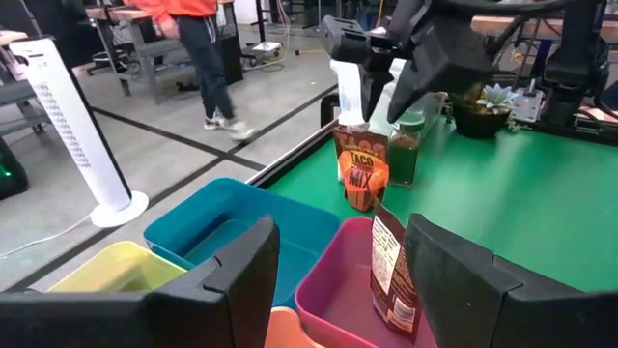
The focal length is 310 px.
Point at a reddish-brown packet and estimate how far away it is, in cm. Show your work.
Pixel: (361, 145)
Edges: (340, 169), (387, 167)
Size in pixels = sqrt((387 - 340)^2 + (169 - 167)^2) = 47 px
Real size ≈ 6.6 cm
Distance = focal length * real size / size in pixels = 310 * 6.6 / 47 = 43.5 cm
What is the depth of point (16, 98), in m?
1.963
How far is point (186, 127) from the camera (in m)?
2.633
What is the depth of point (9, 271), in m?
1.487
